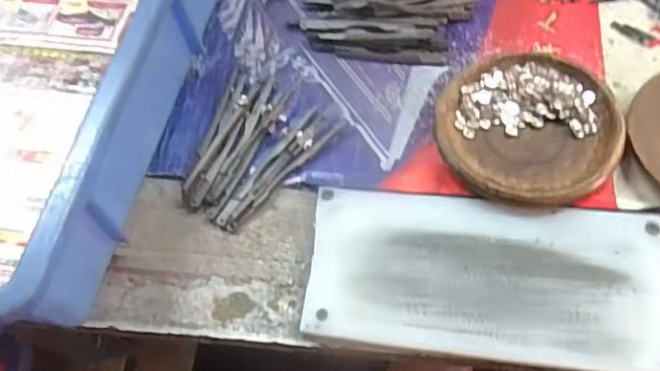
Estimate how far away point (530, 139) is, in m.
0.354
